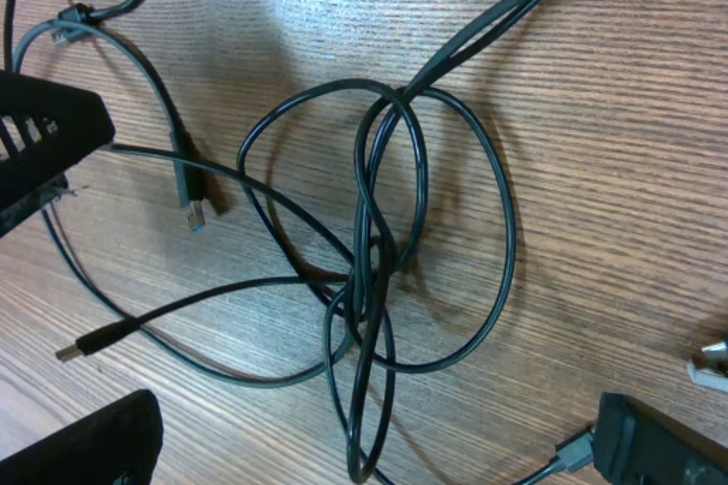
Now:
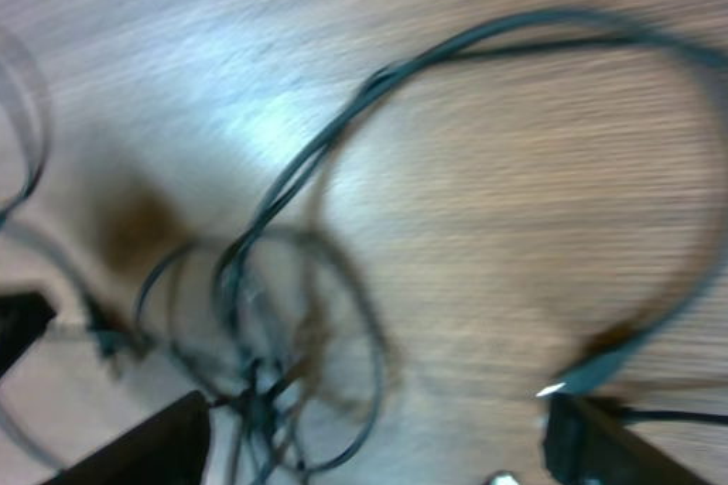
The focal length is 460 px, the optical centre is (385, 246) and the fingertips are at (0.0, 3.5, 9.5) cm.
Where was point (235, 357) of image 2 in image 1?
[335, 230]
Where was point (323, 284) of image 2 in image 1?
[470, 169]
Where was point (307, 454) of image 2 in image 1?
[395, 351]
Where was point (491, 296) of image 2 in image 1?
[677, 225]
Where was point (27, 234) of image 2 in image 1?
[122, 49]
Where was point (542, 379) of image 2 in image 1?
[702, 334]
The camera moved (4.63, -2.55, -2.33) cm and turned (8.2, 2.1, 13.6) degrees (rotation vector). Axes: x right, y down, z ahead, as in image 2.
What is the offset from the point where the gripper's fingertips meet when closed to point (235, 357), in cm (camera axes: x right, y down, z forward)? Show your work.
Same point in image 1: (335, 230)
Lens distortion: small
Without the rotation = (335, 230) rotated by (-8.2, -2.1, -13.6) degrees = (323, 310)
Shift in x = 323 - 235 = 88 px
Pixels from centre = 323 - 385 = -62 px
Depth = (focal length * move right - pixels from centre * move ahead) / shift = (460 * 4.63 - (-62) * (-2.33)) / 88 = (2129.8 - 144.46) / 88 = 1985.34 / 88 = 22.6 cm
Right of the camera = (x - centre x) * depth / focal length = (235 - 385) * 22.6 / 460 = -7.4 cm
Down from the camera = (y - centre y) * depth / focal length = (357 - 246) * 22.6 / 460 = 5.5 cm
Offset = (right, down, depth) - fingertips = (-7.4, 5.5, 22.6) - (0.0, 3.5, 9.5) = (-7.4, 2.0, 13.1) cm
Is that point where the fingertips would close? no
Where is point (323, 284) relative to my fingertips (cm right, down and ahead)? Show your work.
Same point in image 1: (470, 169)
Lens distortion: small
Without the rotation = (470, 169) rotated by (-8.2, -2.1, -13.6) degrees = (439, 220)
Shift in x = 439 - 323 = 116 px
Pixels from centre = 439 - 385 = 54 px
Depth = (focal length * move right - pixels from centre * move ahead) / shift = (460 * 4.63 - 54 * (-2.33)) / 116 = (2129.8 - (-125.82)) / 116 = 2255.62 / 116 = 19.4 cm
Right of the camera = (x - centre x) * depth / focal length = (323 - 385) * 19.4 / 460 = -2.6 cm
Down from the camera = (y - centre y) * depth / focal length = (284 - 246) * 19.4 / 460 = 1.6 cm
Offset = (right, down, depth) - fingertips = (-2.6, 1.6, 19.4) - (0.0, 3.5, 9.5) = (-2.6, -1.9, 9.9) cm
Is that point where the fingertips would close? no
